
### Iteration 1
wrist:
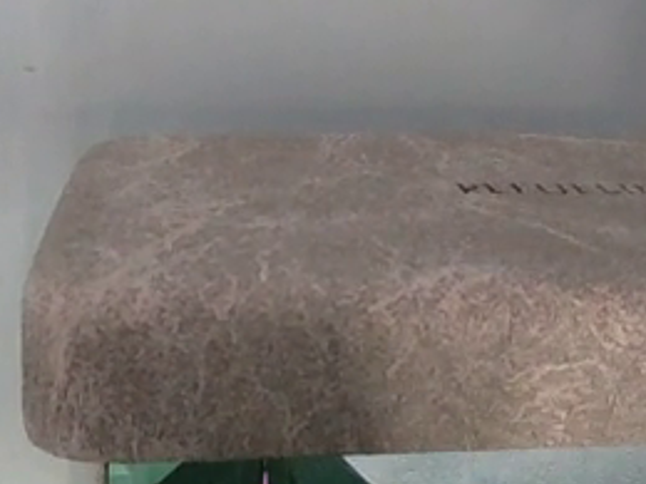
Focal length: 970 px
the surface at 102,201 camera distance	10.5 cm
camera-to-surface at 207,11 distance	16.2 cm
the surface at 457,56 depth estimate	16.9 cm
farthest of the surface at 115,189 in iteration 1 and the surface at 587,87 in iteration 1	the surface at 587,87 in iteration 1
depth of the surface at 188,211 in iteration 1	10.1 cm

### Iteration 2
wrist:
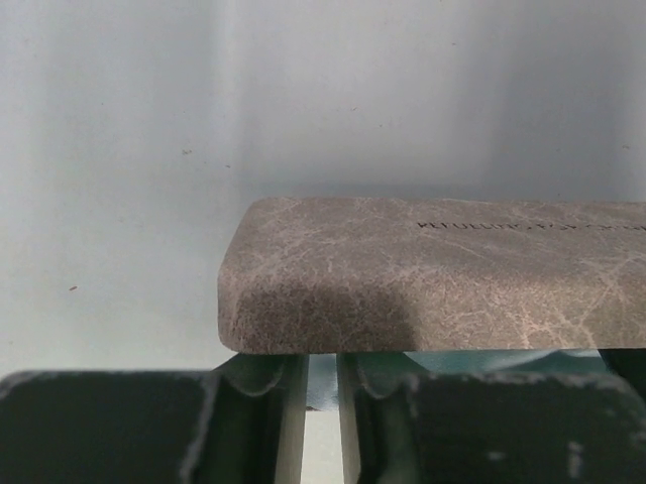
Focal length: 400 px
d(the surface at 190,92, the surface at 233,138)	2.3 cm
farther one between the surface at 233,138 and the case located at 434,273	the surface at 233,138
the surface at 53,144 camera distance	14.5 cm

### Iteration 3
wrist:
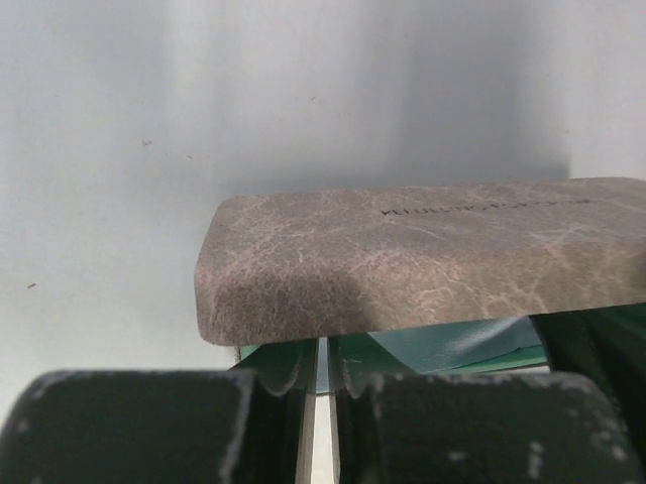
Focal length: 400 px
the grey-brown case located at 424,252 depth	8.5 cm
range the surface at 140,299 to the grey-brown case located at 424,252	12.2 cm
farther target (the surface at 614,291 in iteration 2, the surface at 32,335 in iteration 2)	the surface at 32,335 in iteration 2
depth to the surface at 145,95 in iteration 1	16.3 cm

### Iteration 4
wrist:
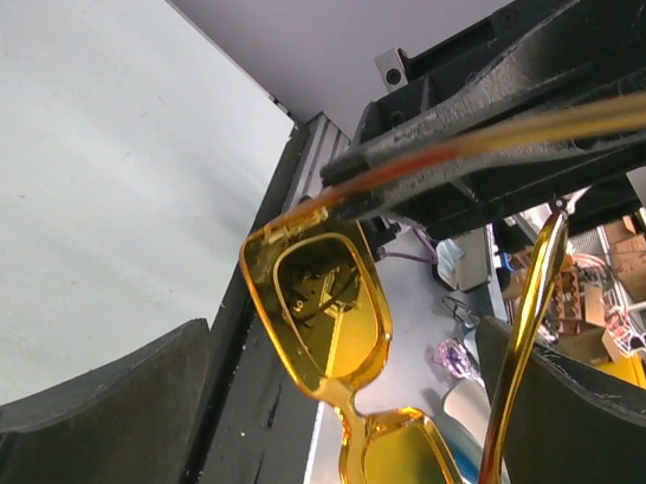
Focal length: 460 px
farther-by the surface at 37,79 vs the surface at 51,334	9.0 cm
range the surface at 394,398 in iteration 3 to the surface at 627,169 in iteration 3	20.2 cm
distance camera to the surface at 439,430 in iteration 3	3.1 cm
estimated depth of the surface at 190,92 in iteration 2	14.5 cm
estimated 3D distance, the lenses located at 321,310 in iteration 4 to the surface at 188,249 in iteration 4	39.0 cm
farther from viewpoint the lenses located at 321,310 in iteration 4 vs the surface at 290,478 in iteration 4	the surface at 290,478 in iteration 4
